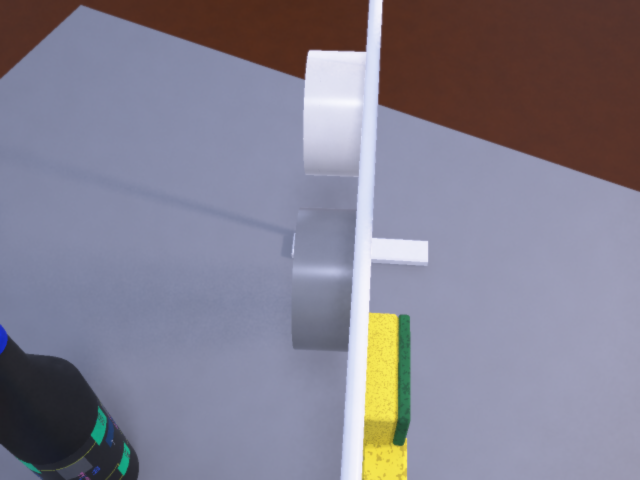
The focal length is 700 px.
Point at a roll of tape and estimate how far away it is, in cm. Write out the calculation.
Position in the image: (333, 112)
Edge pixels: (329, 175), (336, 51)
Span in pixels = √((336 - 329)² + (175 - 51)²) = 124 px
Physical span ≈ 9.3 cm
Depth = focal length × physical span / span in pixels = 700 × 9.3 / 124 = 52.5 cm
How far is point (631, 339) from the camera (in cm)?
76.9
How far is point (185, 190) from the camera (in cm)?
89.6
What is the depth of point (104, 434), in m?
0.587
